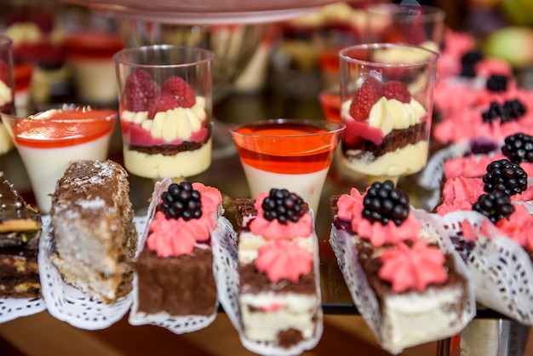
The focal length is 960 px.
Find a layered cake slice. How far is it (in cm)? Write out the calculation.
Location: (277, 271)
Opposite edges: (271, 191), (286, 347)
Span in pixels = sqrt((286 - 271)^2 + (347 - 191)^2) = 157 px
True span ≈ 7.3 cm
Distance from the camera = focal length * true span / span in pixels = 960 * 7.3 / 157 = 44.6 cm
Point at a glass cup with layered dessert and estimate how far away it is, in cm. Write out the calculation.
Location: (386, 108)
Opposite edges: (383, 180), (390, 43)
Span in pixels = sqrt((390 - 383)^2 + (180 - 43)^2) = 137 px
True span ≈ 7.8 cm
Distance from the camera = focal length * true span / span in pixels = 960 * 7.8 / 137 = 54.7 cm
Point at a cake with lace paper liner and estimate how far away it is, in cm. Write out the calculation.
Location: (88, 245)
Opposite edges: (83, 327), (95, 160)
Span in pixels = sqrt((95 - 83)^2 + (327 - 160)^2) = 167 px
True span ≈ 8.2 cm
Distance from the camera = focal length * true span / span in pixels = 960 * 8.2 / 167 = 47.1 cm
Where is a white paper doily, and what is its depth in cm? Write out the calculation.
Location: (163, 316)
Opposite edges: (155, 185), (172, 331)
Span in pixels = sqrt((172 - 155)^2 + (331 - 185)^2) = 147 px
True span ≈ 7.0 cm
Distance from the camera = focal length * true span / span in pixels = 960 * 7.0 / 147 = 45.7 cm
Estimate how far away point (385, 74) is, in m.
0.545
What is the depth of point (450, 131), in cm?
62.1
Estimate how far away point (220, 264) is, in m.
0.459
